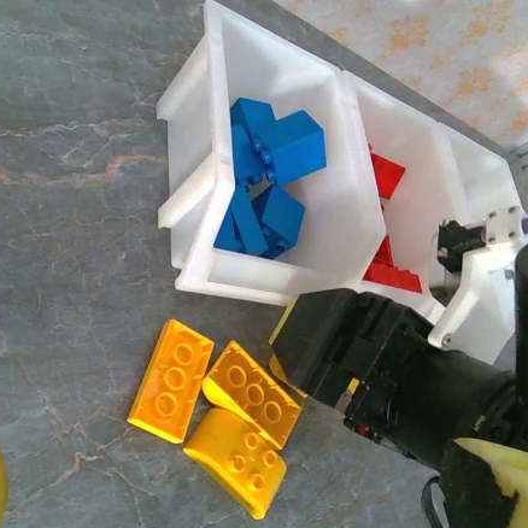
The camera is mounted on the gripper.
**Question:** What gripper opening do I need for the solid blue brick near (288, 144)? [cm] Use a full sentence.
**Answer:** A gripper closing on the solid blue brick near (288, 144) needs an opening of about 4.5 cm.

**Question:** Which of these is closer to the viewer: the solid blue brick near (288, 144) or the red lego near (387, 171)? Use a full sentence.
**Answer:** In this photo, of the solid blue brick near (288, 144) and the red lego near (387, 171), the one closer to the camera is the solid blue brick.

